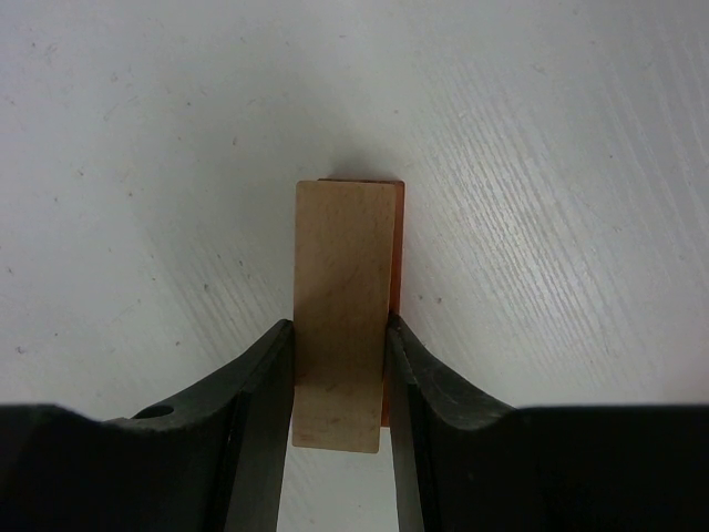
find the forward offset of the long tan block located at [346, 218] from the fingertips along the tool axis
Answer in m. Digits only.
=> 0.015
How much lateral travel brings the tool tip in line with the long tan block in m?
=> right: 0.002
